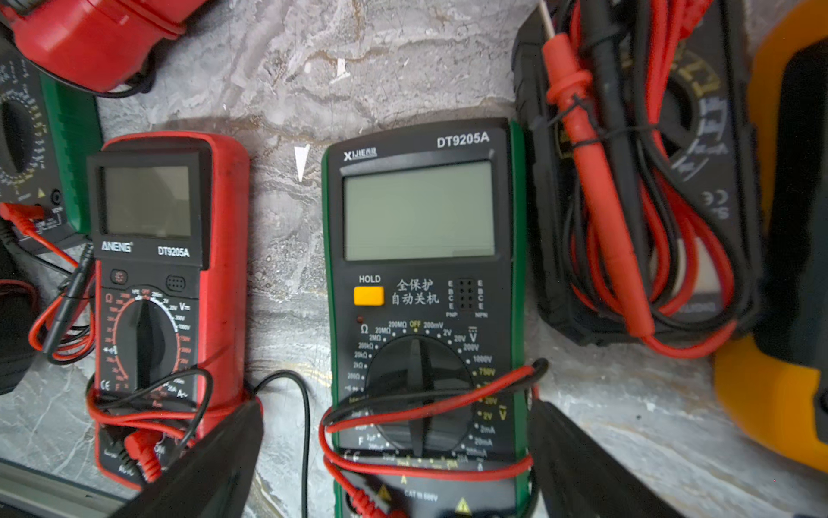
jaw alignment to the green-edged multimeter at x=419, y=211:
Right: 1 centimeter, up: 5 centimeters.
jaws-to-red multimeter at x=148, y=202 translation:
Left: 13 centimeters, up: 4 centimeters, forward: 9 centimeters.
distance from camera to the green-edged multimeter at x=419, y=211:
12 centimeters.
